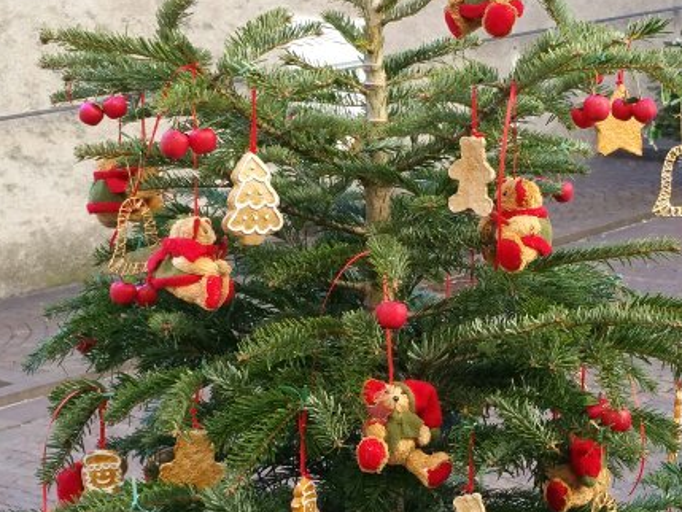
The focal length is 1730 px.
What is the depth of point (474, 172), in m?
2.41
